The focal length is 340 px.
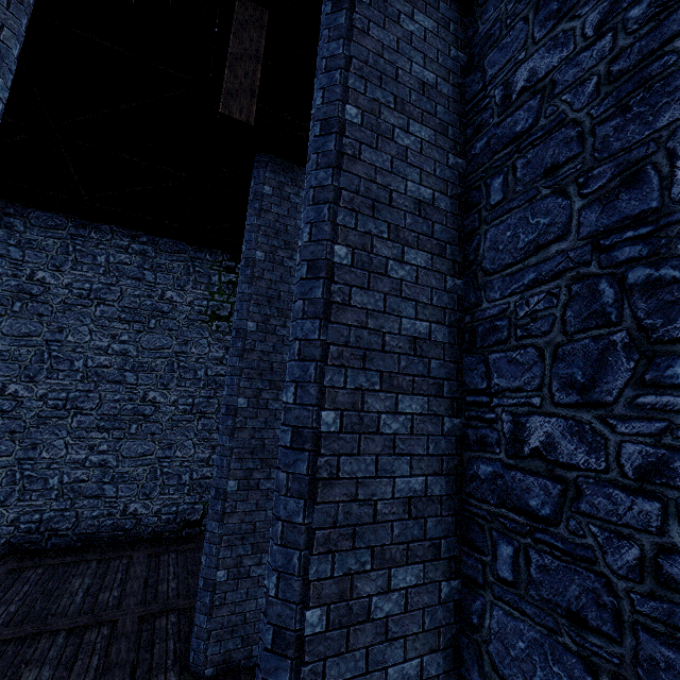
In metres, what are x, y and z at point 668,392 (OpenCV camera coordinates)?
(2.02, 0.32, 2.09)

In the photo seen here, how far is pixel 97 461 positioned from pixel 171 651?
250 inches

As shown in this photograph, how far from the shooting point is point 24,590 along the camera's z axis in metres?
7.67

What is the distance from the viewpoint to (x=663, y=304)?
85.5 inches

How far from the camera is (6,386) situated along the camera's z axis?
970 cm

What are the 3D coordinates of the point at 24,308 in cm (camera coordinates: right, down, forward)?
(-935, -93, 1009)

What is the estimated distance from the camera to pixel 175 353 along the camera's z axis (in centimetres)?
1170

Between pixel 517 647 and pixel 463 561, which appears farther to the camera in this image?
pixel 463 561

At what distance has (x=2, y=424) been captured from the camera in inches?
376

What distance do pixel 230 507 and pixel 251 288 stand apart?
416 cm

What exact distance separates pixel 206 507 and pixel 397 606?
10.5 meters

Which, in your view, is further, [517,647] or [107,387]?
[107,387]

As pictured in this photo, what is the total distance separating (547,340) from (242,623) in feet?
22.6

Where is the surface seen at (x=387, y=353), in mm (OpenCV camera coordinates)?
(448, 126, 3221)

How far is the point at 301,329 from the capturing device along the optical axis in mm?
3045

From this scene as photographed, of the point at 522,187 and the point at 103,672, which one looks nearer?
the point at 522,187

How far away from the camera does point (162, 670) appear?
575 centimetres

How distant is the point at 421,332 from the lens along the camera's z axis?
3434 mm

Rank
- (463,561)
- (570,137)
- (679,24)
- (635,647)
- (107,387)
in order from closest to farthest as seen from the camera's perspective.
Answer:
(635,647) < (679,24) < (570,137) < (463,561) < (107,387)

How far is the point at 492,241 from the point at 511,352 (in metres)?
1.19

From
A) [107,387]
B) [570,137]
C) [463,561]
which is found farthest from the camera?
[107,387]

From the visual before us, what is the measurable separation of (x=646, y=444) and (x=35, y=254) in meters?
14.3

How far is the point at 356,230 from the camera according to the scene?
10.6 feet
